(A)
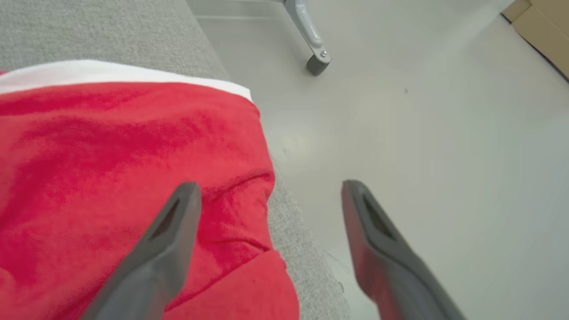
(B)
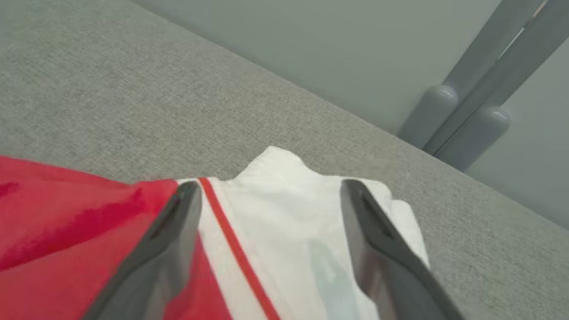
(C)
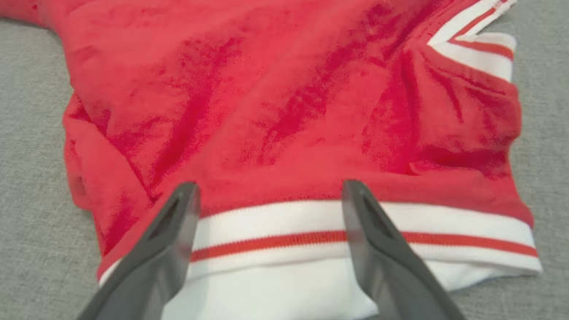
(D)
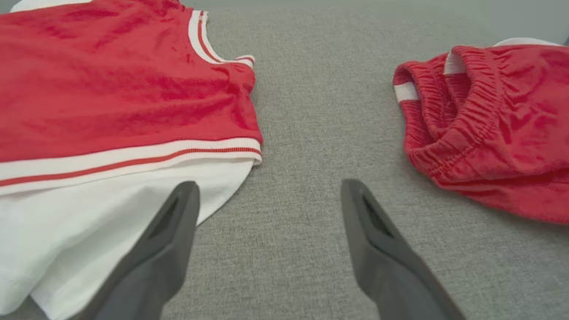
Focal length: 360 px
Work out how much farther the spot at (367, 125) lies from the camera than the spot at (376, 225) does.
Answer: about 156mm
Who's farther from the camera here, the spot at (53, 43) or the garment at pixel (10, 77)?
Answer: the spot at (53, 43)
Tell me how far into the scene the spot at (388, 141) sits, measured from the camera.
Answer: about 237mm
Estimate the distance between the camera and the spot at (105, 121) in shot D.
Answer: about 209mm
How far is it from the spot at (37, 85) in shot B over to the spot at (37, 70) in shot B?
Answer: about 14mm
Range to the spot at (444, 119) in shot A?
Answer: about 1217mm
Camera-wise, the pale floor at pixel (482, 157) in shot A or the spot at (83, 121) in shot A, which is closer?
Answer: the spot at (83, 121) in shot A
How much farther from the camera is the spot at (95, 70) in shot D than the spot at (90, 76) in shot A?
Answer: 110mm
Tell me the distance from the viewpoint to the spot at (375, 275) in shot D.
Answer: about 83mm
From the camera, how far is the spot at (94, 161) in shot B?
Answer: about 173mm
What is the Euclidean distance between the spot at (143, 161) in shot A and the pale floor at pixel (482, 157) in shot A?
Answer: about 1275mm
